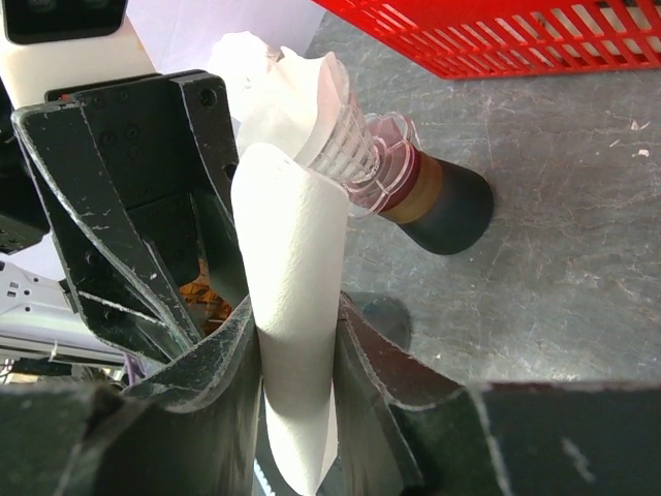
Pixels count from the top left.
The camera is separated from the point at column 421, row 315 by 0.456 m.
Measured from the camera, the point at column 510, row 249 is 0.408 m away.
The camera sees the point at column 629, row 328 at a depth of 0.325 m.
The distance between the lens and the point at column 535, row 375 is 0.361 m.
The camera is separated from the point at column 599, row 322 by 0.340 m.
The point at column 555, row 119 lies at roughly 0.413 m from the camera.
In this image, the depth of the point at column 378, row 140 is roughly 0.367 m.
